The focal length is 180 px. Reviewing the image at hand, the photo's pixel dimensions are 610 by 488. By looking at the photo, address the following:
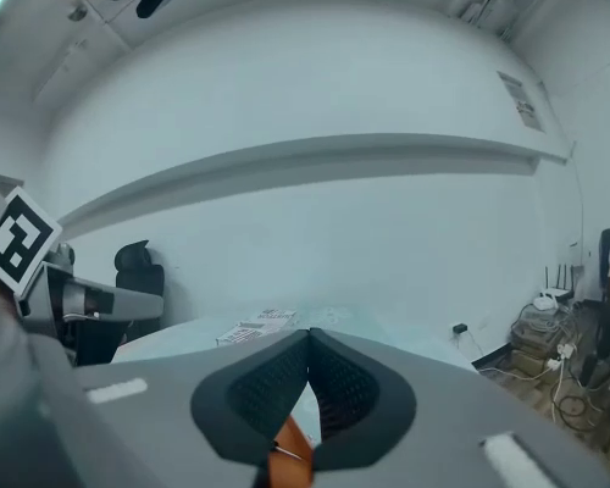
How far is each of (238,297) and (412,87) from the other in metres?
1.479

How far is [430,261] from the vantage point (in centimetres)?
86.2

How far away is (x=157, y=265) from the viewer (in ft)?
2.685

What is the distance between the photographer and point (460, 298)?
2.772 ft

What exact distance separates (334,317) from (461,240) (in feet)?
2.849

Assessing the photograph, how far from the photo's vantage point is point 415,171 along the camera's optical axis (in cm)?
88.3

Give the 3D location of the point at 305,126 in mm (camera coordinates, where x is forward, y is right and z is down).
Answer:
(754, 0, -535)

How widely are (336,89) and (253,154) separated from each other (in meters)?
0.530

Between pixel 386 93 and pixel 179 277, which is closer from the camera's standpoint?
pixel 386 93

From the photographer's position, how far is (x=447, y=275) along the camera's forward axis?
85.4cm

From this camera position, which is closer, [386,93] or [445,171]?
[386,93]

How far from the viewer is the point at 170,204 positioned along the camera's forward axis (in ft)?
3.081

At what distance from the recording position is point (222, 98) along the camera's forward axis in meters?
0.775

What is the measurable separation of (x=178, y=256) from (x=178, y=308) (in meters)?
0.298

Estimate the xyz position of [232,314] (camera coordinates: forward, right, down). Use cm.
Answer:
(79.7, -33.8, 32.5)

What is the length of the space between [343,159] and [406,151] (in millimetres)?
375

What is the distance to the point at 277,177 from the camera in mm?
917

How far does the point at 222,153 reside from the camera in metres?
0.766

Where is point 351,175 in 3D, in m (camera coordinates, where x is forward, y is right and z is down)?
(0.899, 0.241, -0.357)

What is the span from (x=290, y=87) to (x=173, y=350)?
47.54 inches

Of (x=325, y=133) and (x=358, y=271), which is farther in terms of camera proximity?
(x=358, y=271)
